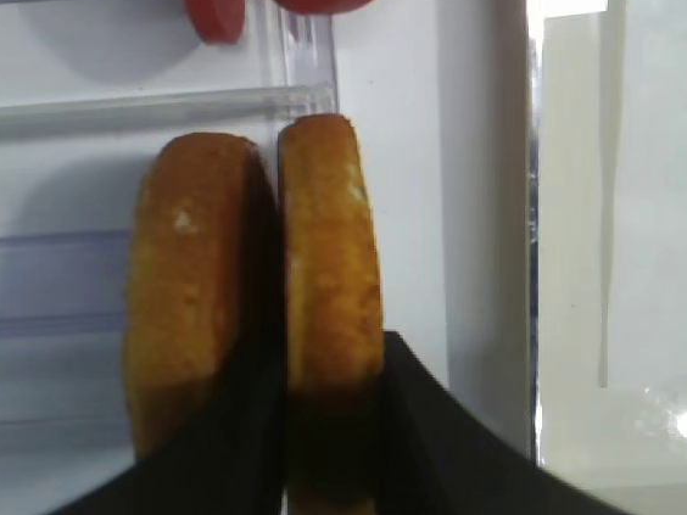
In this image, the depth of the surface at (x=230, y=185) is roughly 4.4 inches.
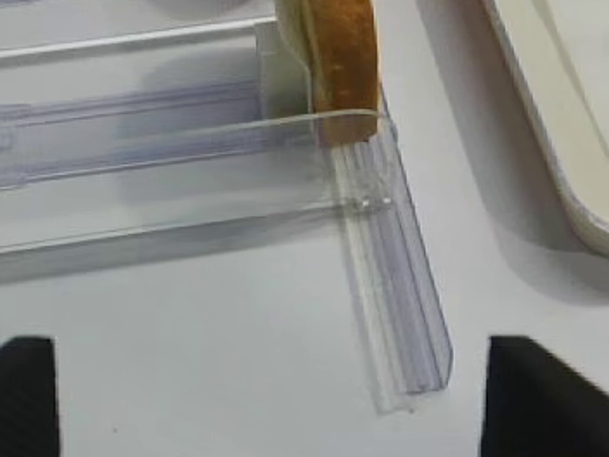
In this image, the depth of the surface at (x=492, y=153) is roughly 13.6 inches.
